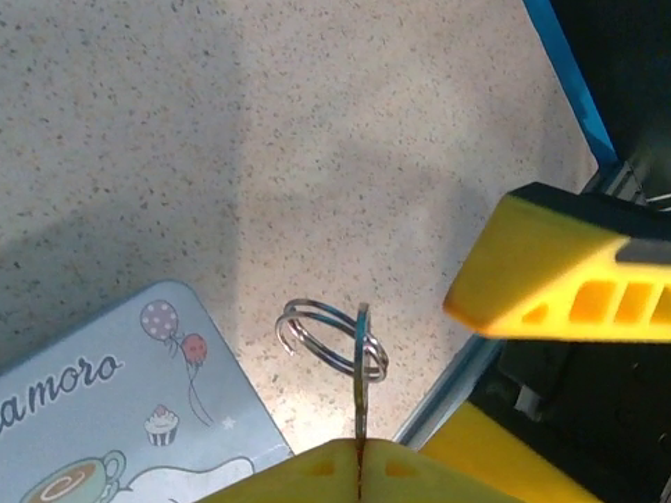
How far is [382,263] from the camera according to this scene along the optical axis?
40.9 cm

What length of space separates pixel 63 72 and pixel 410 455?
29.6 centimetres

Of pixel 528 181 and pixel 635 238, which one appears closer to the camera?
pixel 635 238

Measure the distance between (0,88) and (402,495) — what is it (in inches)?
11.65

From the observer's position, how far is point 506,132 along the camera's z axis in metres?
0.53

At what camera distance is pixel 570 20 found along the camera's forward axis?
0.64 meters

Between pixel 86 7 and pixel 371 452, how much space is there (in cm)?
31.8

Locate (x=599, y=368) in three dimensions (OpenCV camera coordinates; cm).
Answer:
(8.7, 3.9, 17.3)

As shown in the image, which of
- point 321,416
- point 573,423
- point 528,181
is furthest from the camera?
point 528,181

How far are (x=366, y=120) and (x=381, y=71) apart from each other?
4.8 cm

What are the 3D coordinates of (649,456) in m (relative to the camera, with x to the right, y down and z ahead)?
(0.096, 0.063, 0.159)

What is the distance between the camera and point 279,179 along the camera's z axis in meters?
0.37

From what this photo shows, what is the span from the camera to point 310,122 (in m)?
0.39

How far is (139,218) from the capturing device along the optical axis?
308 millimetres

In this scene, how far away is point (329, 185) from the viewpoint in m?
0.39

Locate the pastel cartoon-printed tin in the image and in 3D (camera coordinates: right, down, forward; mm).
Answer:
(60, 453), at (-103, 75, 200)

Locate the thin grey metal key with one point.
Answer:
(361, 377)

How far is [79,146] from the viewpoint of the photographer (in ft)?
0.97

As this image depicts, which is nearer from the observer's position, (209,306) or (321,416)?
(209,306)
